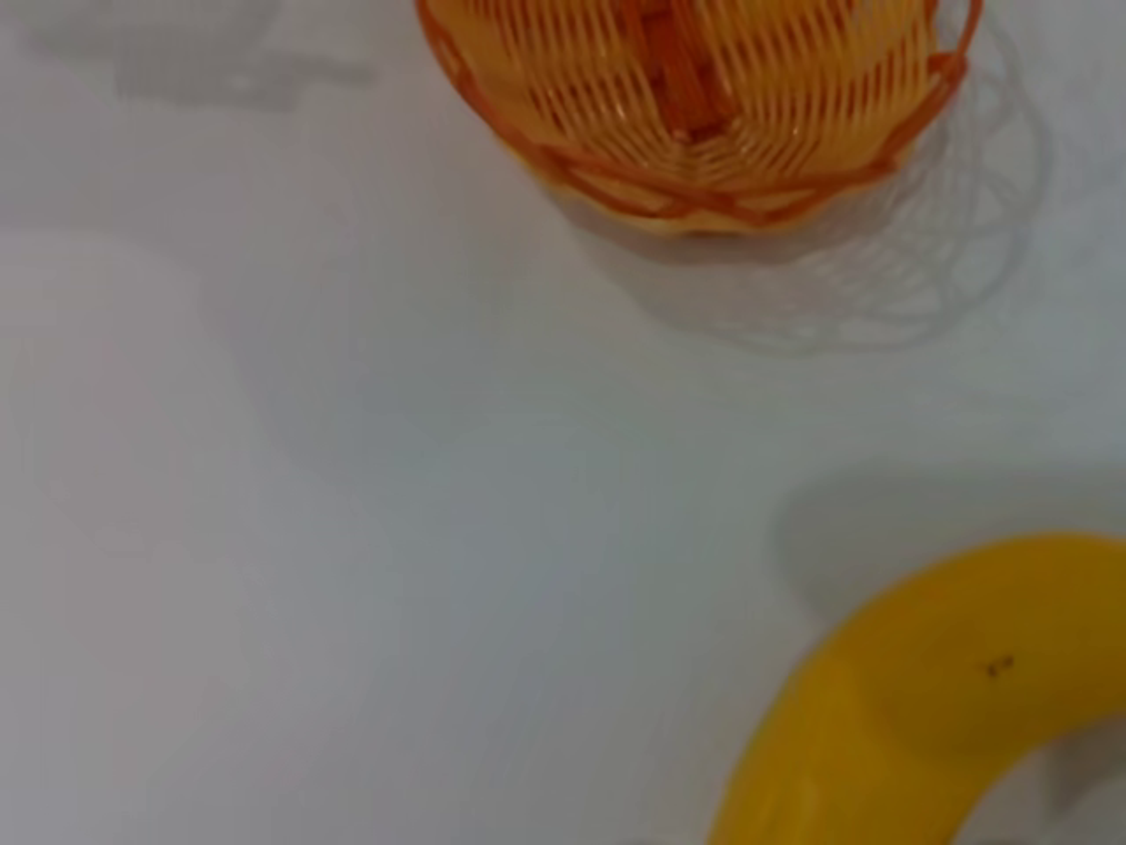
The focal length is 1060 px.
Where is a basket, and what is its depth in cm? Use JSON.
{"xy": [704, 88], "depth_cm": 27.4}
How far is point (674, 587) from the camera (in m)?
0.22
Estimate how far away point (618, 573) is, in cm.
22.6
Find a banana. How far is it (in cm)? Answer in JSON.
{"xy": [913, 706], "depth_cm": 18.9}
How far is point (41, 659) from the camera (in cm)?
23.5
